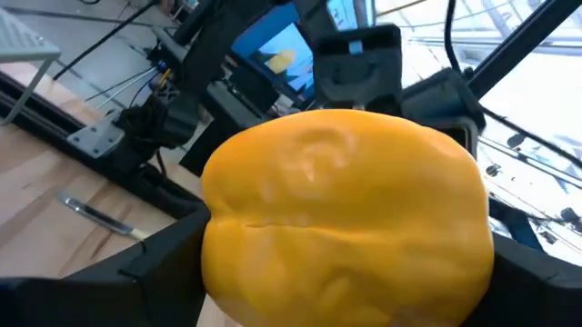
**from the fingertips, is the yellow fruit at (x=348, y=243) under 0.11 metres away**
yep

